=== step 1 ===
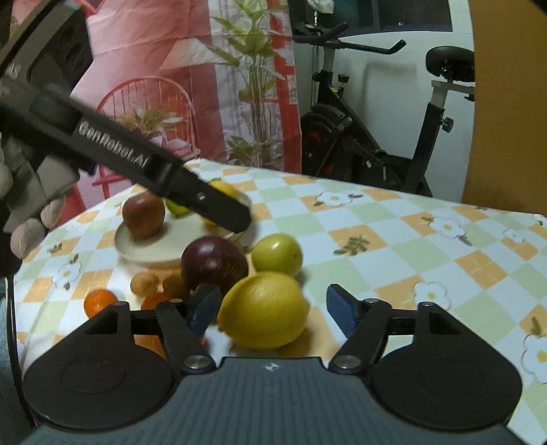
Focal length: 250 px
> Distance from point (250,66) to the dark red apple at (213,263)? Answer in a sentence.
distance from the dark red apple at (213,263) to point (250,66) is roughly 1.003 meters
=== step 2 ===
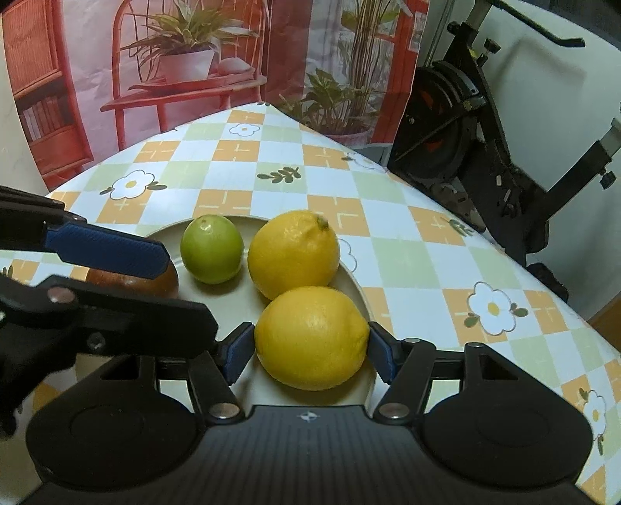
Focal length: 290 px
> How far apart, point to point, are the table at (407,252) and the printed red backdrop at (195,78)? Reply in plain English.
Straight-line distance, the table at (407,252) to the printed red backdrop at (195,78): 0.684 meters.
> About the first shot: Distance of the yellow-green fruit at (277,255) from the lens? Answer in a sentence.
Along the camera's viewing axis, the yellow-green fruit at (277,255) is 0.213 meters out.
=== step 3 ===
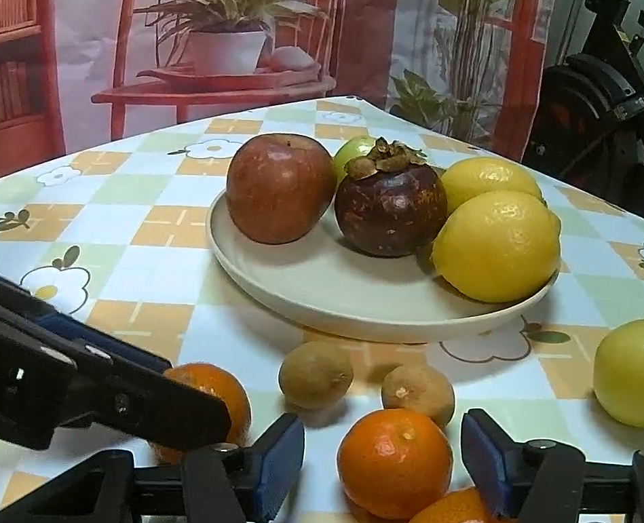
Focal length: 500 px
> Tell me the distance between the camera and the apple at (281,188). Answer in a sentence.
From the lens, the apple at (281,188) is about 0.257 meters away.
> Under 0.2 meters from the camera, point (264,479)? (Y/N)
Y.
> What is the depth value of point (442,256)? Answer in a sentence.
Point (442,256) lies at roughly 0.239 meters from the camera.
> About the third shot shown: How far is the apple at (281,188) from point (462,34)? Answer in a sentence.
The real-world distance between the apple at (281,188) and point (462,34) is approximately 0.871 meters.
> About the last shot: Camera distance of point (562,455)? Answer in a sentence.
Point (562,455) has a depth from the camera of 0.087 meters.
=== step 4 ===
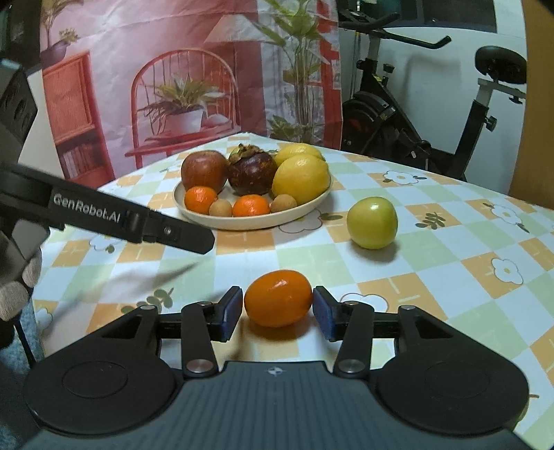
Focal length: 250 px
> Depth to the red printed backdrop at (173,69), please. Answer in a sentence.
The red printed backdrop at (173,69) is at a depth of 0.729 meters.
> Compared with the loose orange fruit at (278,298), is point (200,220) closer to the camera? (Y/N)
N.
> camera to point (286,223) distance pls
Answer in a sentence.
The scene depth at point (286,223) is 0.266 meters.
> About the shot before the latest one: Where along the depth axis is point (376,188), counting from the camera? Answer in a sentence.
The distance between the camera and point (376,188) comes out to 0.246 meters.
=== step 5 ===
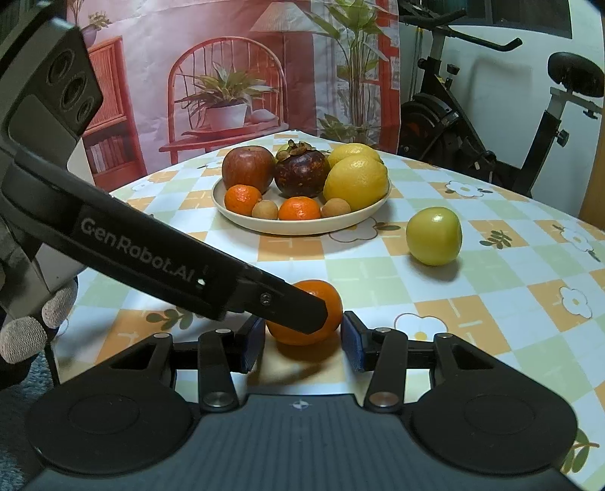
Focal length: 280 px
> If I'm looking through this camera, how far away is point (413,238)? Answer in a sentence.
The distance between the camera and point (413,238) comes out to 0.200 meters.
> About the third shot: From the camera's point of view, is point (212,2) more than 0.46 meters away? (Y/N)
Y.
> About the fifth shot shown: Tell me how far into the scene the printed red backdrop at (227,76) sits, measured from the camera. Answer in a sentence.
The camera sees the printed red backdrop at (227,76) at a depth of 0.767 meters.
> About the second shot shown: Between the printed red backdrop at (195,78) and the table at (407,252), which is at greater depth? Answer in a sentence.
Of the printed red backdrop at (195,78) and the table at (407,252), the camera is farther from the printed red backdrop.
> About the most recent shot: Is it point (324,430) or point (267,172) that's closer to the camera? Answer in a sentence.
Looking at point (324,430) and point (267,172), what sits nearer the lens is point (324,430).
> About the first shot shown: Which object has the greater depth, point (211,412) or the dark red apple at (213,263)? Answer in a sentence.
Of point (211,412) and the dark red apple at (213,263), the more remote from the camera is the dark red apple at (213,263).
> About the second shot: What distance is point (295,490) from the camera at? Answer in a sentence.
Measured from the camera, point (295,490) is 0.035 meters away.
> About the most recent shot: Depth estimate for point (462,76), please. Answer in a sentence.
Along the camera's viewing axis, point (462,76) is 1.006 meters out.
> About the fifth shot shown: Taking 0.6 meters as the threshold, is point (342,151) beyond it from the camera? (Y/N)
N.
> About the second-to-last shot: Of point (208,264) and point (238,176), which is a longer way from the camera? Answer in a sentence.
Looking at point (208,264) and point (238,176), the one further back is point (238,176).
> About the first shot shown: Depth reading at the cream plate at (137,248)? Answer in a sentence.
The cream plate at (137,248) has a depth from the camera of 0.299 meters.
